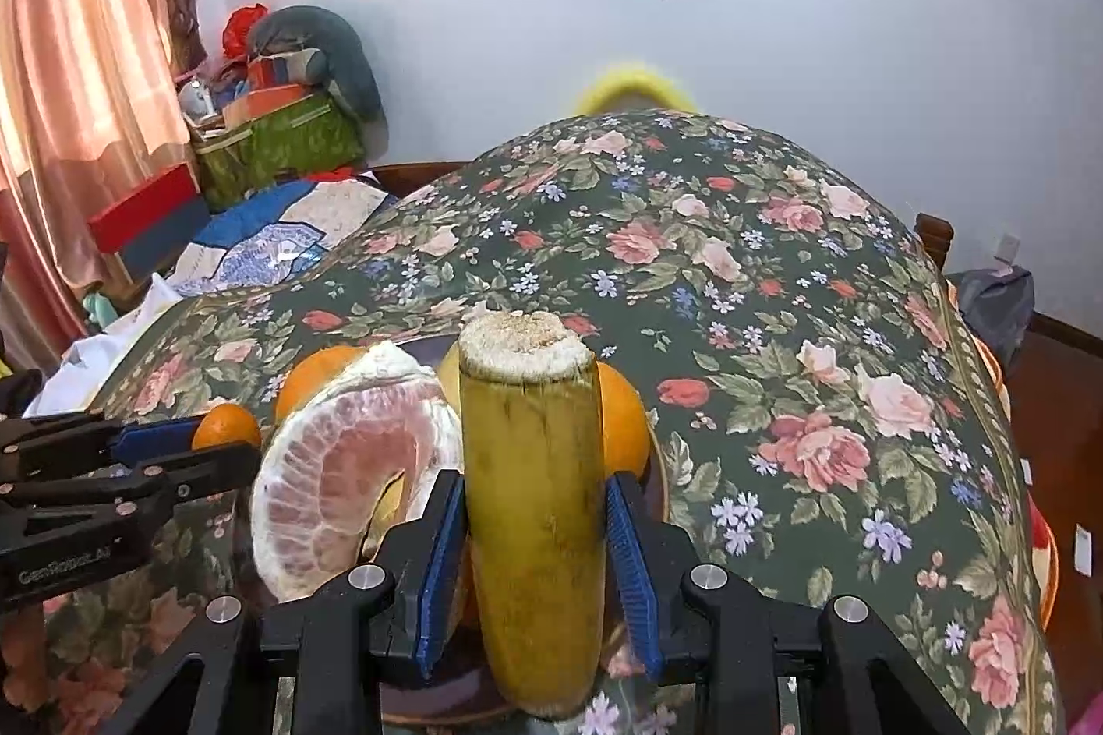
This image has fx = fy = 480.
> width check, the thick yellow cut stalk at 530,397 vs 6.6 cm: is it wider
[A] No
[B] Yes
A
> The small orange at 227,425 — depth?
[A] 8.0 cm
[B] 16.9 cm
B
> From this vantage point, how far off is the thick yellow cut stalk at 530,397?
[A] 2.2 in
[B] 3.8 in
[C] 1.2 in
B
